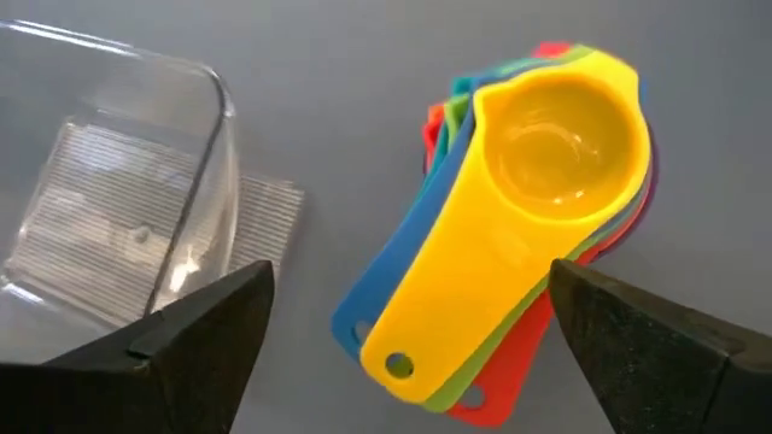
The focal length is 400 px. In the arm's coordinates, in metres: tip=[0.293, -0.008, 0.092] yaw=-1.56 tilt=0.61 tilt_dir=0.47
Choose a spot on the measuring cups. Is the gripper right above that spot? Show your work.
Measuring cups: pixel (530, 206)
Going straight down, the gripper lands at: (439, 286)
Offset right in the image: about 0.030 m
Offset up in the image: about 0.027 m
Image right, in the arm's axes = (cos(yaw), sin(yaw)) = (cos(-1.56), sin(-1.56)) = (0.011, -1.000)
Image up, in the arm's axes = (-sin(yaw), cos(yaw)) = (1.000, 0.011)
Move = offset right * image right + offset up * image up = 0.030 * (0.011, -1.000) + 0.027 * (1.000, 0.011) = (0.027, -0.030) m
Target = tip + move = (0.293, -0.008) + (0.027, -0.030) = (0.320, -0.038) m
Distance to move = sqrt(0.027^2 + (-0.030)^2) = 0.040 m
Lined up (within 0.02 m)? 0.040 >= 0.02, so no
